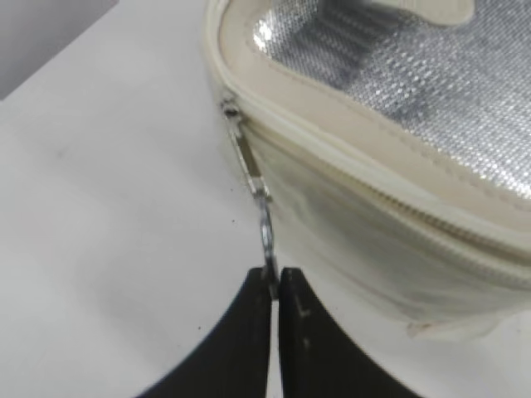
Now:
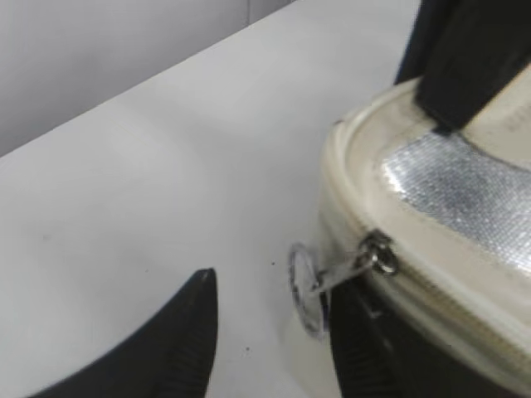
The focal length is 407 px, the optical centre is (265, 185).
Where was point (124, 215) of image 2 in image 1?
[122, 125]
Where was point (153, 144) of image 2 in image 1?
[140, 57]
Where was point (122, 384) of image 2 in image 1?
on the gripper
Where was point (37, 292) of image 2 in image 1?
[60, 196]
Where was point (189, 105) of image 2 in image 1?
[170, 12]
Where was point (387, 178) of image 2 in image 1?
[255, 39]
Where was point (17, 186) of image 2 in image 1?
[32, 114]
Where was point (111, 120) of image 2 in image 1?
[101, 40]
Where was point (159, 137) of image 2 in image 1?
[145, 48]
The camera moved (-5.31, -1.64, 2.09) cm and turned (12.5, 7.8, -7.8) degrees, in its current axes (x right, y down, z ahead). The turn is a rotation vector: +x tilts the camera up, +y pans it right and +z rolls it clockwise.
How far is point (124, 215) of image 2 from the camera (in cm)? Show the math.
Same point in image 1: (122, 125)
Lens distortion: small
With the camera's turn undone = (122, 125) rotated by (-12.5, -7.8, 7.8) degrees = (63, 190)
Parallax in x = 63 - 124 = -61 px
Pixels from centre = 63 - 265 = -202 px
Depth = (focal length * move right - pixels from centre * move ahead) / parallax = (407 * (-5.31) - (-202) * 2.09) / (-61) = (-2161.17 - (-422.18)) / (-61) = -1738.99 / (-61) = 28.5 cm
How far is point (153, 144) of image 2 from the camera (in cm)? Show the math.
Same point in image 1: (140, 57)
Lens distortion: small
With the camera's turn undone = (140, 57) rotated by (-12.5, -7.8, 7.8) degrees = (97, 126)
Parallax in x = 97 - 153 = -56 px
Pixels from centre = 97 - 265 = -168 px
Depth = (focal length * move right - pixels from centre * move ahead) / parallax = (407 * (-5.31) - (-168) * 2.09) / (-56) = (-2161.17 - (-351.12)) / (-56) = -1810.05 / (-56) = 32.3 cm
